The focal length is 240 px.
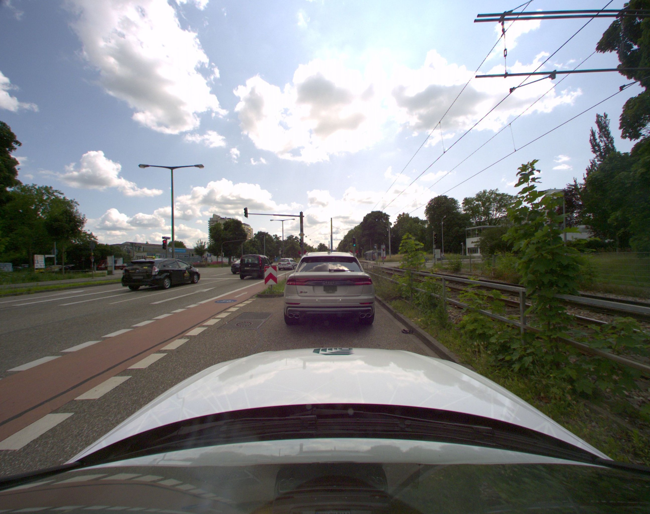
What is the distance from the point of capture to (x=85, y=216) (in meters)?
24.7

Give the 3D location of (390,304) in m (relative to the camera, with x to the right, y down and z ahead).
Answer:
(1.85, 1.45, 7.35)

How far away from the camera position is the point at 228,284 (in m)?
14.3

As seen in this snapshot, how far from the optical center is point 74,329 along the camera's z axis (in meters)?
5.36

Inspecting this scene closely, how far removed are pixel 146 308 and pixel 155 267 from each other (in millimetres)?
5098

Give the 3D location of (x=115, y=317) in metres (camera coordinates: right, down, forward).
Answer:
(-5.69, 1.61, 6.47)

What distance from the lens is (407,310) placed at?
6.09 m

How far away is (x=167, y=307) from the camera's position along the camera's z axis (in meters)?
7.67

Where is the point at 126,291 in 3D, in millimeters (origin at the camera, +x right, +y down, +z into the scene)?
(-9855, 1711, 11818)

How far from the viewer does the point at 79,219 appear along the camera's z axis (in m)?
24.3

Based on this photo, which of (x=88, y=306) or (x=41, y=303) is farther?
(x=41, y=303)

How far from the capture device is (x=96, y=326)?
5588mm

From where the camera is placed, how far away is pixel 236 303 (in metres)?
8.39

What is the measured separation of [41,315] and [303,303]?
7634 millimetres

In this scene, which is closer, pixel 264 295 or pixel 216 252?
pixel 264 295

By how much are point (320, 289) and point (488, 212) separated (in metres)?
76.9

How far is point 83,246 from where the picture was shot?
175ft

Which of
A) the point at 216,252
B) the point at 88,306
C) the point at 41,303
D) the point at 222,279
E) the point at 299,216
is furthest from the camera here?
the point at 216,252

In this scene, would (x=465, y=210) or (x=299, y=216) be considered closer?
(x=299, y=216)

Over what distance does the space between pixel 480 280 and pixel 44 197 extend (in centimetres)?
7560

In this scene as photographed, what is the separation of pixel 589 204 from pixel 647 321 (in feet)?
58.4

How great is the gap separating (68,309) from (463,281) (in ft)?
36.1

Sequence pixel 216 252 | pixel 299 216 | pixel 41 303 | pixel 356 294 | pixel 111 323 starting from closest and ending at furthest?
pixel 356 294, pixel 111 323, pixel 41 303, pixel 299 216, pixel 216 252
